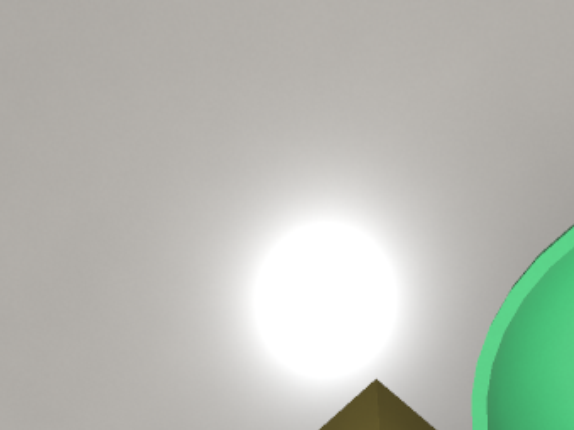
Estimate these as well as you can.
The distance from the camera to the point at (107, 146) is 6.6 inches.
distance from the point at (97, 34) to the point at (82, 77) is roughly 0.3 inches
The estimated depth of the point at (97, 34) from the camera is 6.3 inches.
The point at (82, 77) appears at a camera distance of 6.4 inches.
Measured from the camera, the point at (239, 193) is 6.7 inches away.
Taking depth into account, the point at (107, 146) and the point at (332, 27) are 2.0 inches apart.
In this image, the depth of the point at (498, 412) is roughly 6.5 inches.
